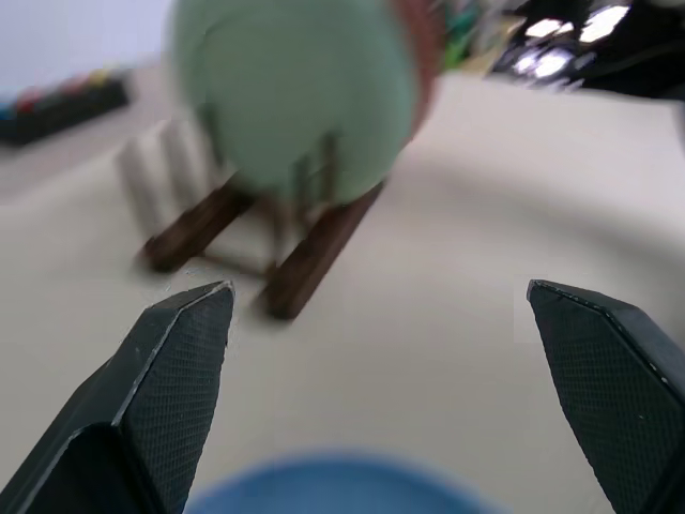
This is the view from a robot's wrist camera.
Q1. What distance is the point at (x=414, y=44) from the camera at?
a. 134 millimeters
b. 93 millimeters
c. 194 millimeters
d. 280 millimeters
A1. d. 280 millimeters

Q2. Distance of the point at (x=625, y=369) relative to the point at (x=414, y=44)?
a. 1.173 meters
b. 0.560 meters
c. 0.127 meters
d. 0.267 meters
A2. d. 0.267 meters

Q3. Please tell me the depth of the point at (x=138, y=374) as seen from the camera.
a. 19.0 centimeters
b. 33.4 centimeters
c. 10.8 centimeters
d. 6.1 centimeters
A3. d. 6.1 centimeters

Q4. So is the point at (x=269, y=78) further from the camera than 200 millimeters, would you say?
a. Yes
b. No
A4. a. Yes

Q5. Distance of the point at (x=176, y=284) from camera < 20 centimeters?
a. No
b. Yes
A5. a. No

